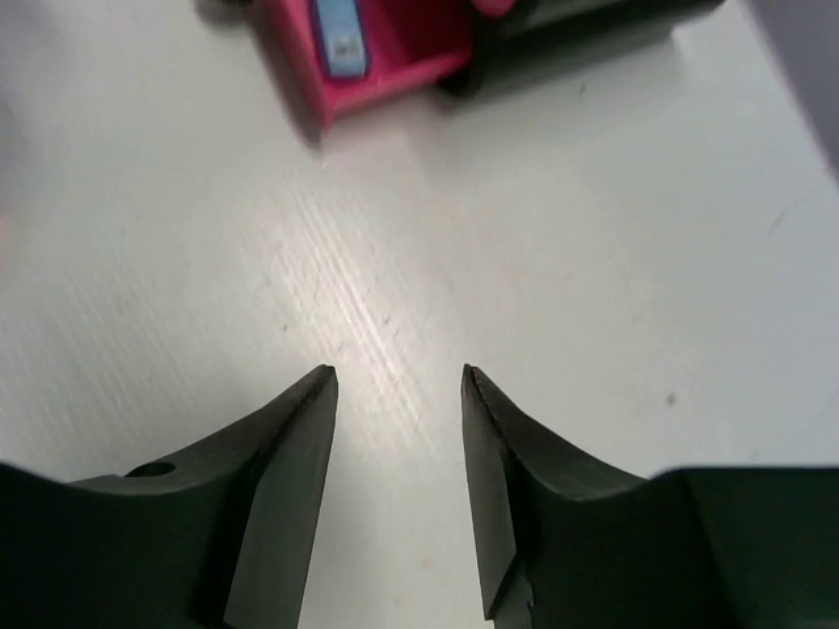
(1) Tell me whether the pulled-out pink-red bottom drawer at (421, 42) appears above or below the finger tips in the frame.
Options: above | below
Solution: above
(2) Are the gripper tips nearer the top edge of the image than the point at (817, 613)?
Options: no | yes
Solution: yes
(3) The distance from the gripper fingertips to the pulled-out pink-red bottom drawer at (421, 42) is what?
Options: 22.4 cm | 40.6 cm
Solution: 22.4 cm
